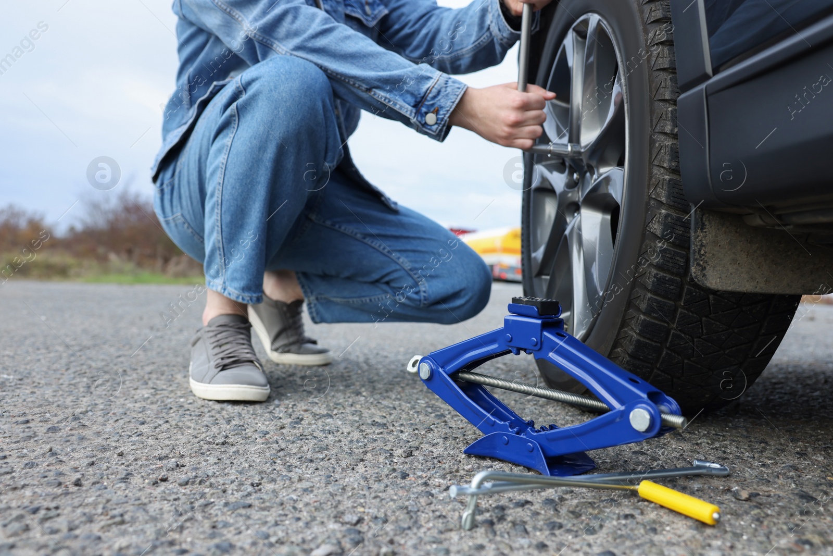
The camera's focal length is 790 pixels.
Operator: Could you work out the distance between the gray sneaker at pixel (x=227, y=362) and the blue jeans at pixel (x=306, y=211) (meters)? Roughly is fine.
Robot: 0.3 m.
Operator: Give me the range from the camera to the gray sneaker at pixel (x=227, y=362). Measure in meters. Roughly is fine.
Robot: 1.3 m.
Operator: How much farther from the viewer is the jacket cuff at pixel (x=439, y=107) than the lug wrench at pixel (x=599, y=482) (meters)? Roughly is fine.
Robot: 0.3 m.
